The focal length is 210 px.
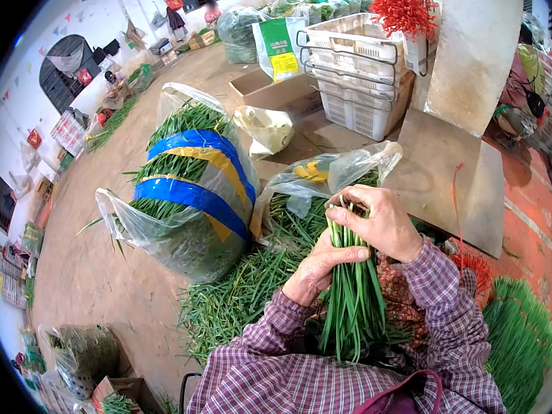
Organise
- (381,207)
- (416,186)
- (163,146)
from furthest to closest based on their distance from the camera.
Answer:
(163,146)
(416,186)
(381,207)

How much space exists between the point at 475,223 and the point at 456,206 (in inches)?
3.23

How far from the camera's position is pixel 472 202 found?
41.2cm

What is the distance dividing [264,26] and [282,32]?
0.368ft

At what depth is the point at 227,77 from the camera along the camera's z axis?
6.420 ft

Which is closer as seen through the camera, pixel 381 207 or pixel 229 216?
pixel 381 207

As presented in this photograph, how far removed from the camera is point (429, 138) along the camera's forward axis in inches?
20.89

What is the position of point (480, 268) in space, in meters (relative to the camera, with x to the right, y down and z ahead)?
(0.832, 0.258, 0.537)

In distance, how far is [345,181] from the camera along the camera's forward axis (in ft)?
1.748

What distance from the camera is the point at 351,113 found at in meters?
1.001

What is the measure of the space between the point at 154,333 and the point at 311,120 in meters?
1.528

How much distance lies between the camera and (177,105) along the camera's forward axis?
0.651 meters

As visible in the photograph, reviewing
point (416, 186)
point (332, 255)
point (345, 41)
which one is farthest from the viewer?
point (345, 41)

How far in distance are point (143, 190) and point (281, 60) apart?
105.3 cm

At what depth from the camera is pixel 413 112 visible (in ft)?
1.944

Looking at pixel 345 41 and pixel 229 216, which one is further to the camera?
pixel 345 41

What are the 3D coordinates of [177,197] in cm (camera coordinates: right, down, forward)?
(-25.4, -2.5, 50.2)

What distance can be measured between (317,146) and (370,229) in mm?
978

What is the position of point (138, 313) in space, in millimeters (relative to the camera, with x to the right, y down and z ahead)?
(-811, 604, 918)

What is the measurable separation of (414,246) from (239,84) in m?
1.293

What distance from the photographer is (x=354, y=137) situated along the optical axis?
1.116m

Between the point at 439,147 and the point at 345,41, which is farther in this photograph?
the point at 345,41

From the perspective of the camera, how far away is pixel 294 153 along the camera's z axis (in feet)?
3.760
